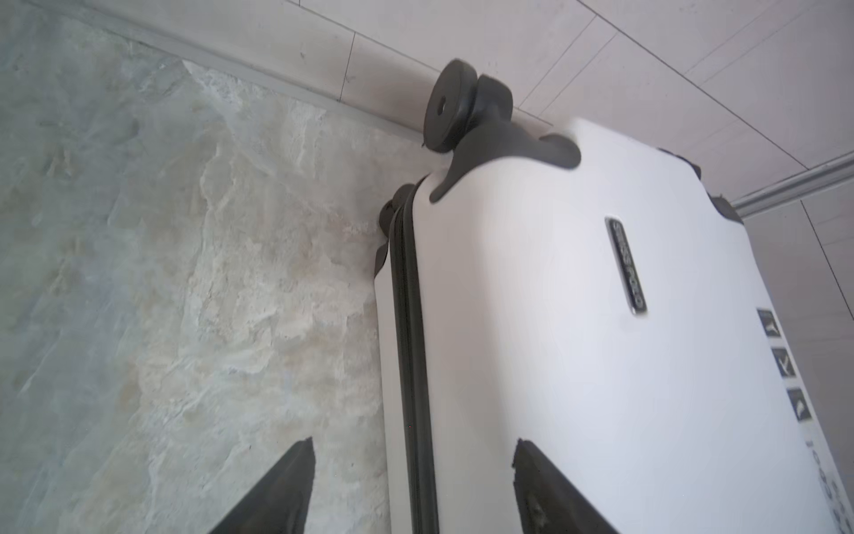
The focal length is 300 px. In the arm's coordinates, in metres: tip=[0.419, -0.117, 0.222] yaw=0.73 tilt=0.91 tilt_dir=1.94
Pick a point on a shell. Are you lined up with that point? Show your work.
Shell: pixel (578, 346)
Where the gripper would land, going straight down: (314, 422)
Error right in the image: about 0.092 m
Error up in the image: about 0.038 m
Image right, in the arm's axes = (cos(yaw), sin(yaw)) = (cos(0.73), sin(0.73)) = (0.745, 0.667)
Image up, in the arm's axes = (-sin(yaw), cos(yaw)) = (-0.667, 0.745)
Move = error right * image right + error up * image up = 0.092 * (0.745, 0.667) + 0.038 * (-0.667, 0.745) = (0.043, 0.090) m
New position = tip + move = (0.419, -0.117) + (0.043, 0.090) = (0.462, -0.027) m
Distance to move = sqrt(0.043^2 + 0.090^2) = 0.100 m
Lined up (within 0.02 m)? 0.100 >= 0.02, so no
